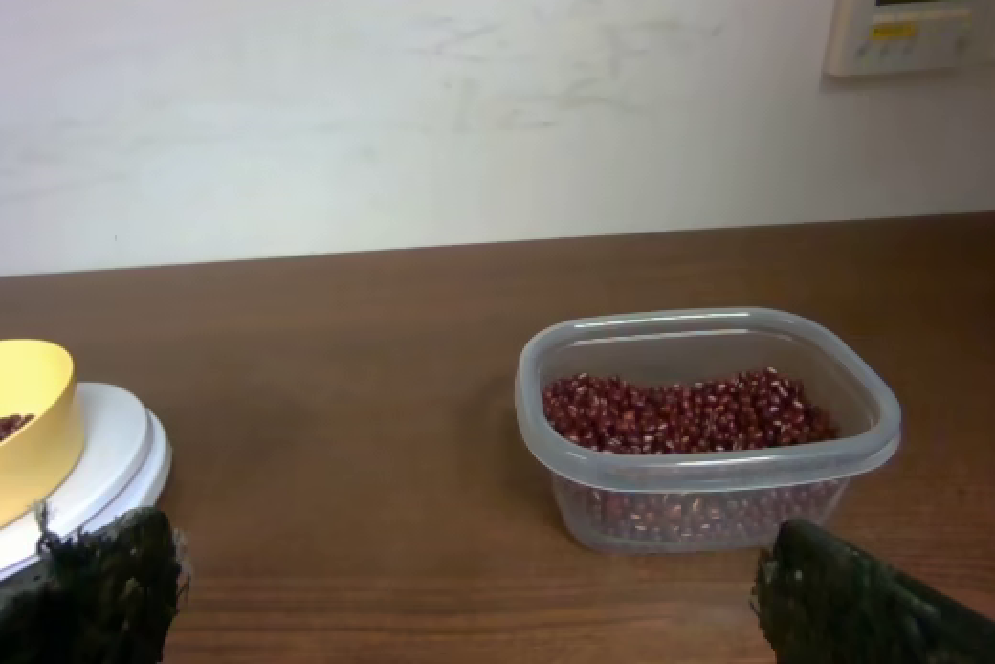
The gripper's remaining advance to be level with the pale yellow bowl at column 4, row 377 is 219 mm.
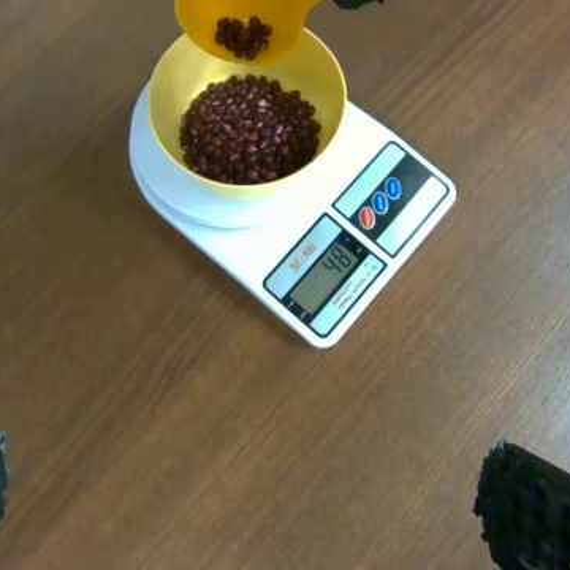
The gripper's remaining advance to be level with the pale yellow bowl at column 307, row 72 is 294 mm.
